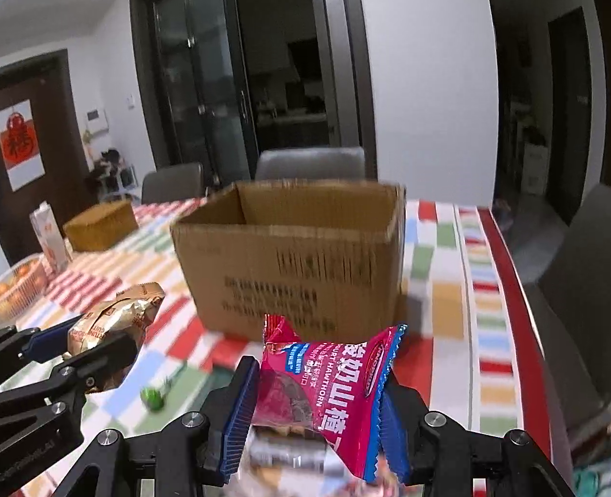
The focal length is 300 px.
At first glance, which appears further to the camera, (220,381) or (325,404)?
(220,381)

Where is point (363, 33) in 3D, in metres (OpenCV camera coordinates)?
(0.260, -1.023, 1.120)

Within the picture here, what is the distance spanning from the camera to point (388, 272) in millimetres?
233

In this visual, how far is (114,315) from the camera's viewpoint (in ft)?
0.460

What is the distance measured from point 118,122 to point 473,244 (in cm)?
252.5

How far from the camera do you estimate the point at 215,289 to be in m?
0.317

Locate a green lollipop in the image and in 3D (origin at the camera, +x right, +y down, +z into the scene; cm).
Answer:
[153, 399], at (-16.5, 15.6, 26.0)

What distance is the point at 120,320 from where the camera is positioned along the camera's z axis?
139mm

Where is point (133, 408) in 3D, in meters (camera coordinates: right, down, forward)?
(-0.201, 0.177, 0.267)

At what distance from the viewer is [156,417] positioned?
0.840 ft

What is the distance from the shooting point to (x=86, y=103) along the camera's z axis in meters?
1.750

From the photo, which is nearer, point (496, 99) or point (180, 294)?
point (180, 294)

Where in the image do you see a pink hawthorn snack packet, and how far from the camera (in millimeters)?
(333,384), 97 millimeters

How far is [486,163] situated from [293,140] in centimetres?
260.8

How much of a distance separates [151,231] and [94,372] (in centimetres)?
75.1

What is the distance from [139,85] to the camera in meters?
1.686

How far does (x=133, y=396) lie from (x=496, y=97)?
1.571 m

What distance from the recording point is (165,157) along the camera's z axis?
6.616 ft

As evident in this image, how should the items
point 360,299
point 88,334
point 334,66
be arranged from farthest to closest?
point 334,66 → point 360,299 → point 88,334
